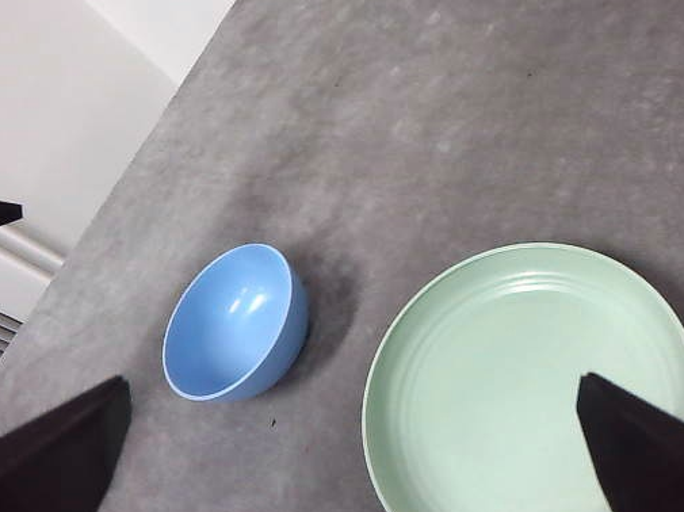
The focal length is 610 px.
<question>From the tips of the fingers, how far forward along the approach axis is the bowl @ 236,320?</question>
<answer>376mm</answer>
<question>Is the gripper to the left of the bowl @ 236,320 in the image? (yes/no)</question>
<answer>no</answer>
<question>My camera shows the plate @ 532,404; should I move up or down in this frame to point straight at it?</question>
<answer>down</answer>
<question>Which direction, left or right, aligns the end effector with the plate @ 532,404?</question>
<answer>right</answer>
